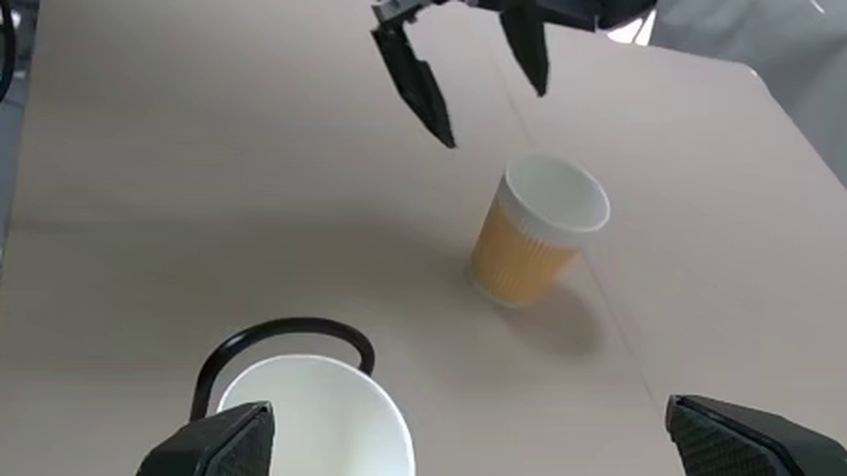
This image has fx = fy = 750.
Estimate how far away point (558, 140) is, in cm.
61.0
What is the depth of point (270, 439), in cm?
10.3
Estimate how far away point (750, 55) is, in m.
1.06
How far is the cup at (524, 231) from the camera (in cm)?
46.7
